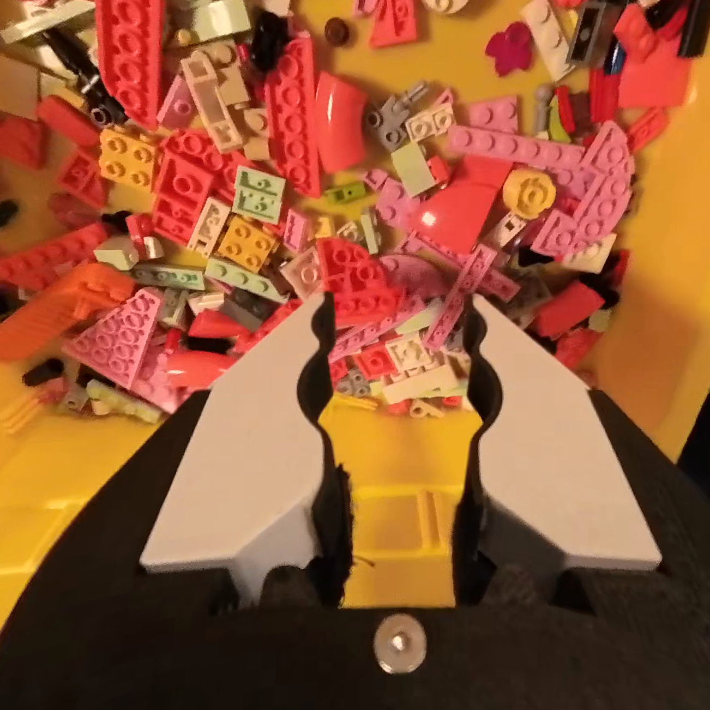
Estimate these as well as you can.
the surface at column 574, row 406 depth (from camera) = 9 centimetres
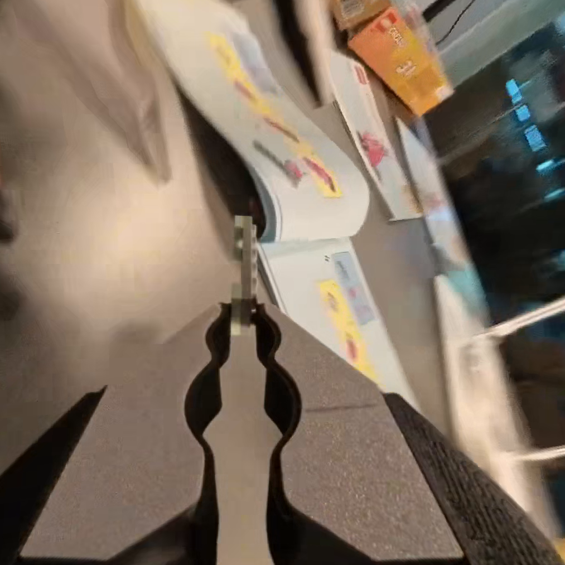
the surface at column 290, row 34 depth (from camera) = 16 centimetres
